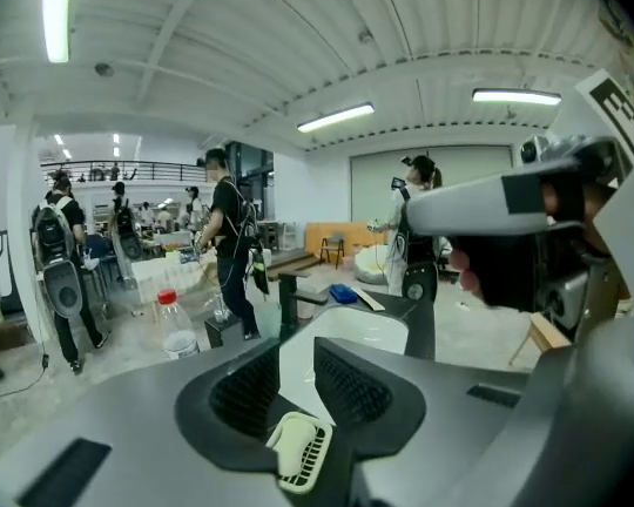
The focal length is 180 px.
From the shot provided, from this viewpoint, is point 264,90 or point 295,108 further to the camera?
point 295,108

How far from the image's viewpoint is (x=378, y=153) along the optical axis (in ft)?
13.15

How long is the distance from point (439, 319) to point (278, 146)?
4.45 metres

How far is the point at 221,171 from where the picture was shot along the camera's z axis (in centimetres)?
117.2

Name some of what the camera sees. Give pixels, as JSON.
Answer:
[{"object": "white slatted dish", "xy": [314, 465]}]

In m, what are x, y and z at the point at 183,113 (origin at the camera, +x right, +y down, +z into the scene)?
(-1.947, -2.139, 1.810)

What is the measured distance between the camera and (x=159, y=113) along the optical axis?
1510 millimetres

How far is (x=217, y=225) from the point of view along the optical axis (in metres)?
1.10

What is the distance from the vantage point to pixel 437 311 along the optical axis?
7.112 ft

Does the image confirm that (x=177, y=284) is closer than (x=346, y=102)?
Yes

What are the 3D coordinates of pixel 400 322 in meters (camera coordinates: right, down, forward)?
(0.293, 0.236, 0.571)

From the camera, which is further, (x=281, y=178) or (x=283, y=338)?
(x=281, y=178)

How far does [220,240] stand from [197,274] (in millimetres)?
461

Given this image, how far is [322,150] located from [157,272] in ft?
15.24

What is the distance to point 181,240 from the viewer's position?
9.028ft

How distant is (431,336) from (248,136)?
392.5cm

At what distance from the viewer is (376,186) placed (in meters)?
4.22

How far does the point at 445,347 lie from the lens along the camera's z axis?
4.897 ft
